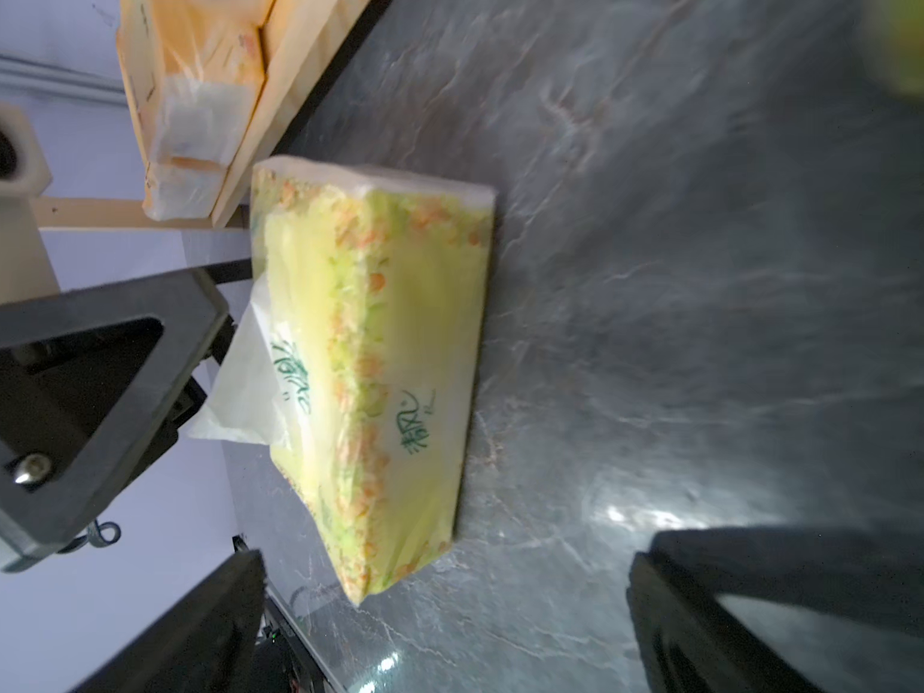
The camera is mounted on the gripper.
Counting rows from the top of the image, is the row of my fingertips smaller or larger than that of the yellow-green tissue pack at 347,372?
larger

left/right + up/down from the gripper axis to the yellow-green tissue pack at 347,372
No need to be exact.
3 centimeters to the left; 4 centimeters up

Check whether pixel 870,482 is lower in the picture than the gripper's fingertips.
no

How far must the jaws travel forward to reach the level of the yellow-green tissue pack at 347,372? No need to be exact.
3 centimeters

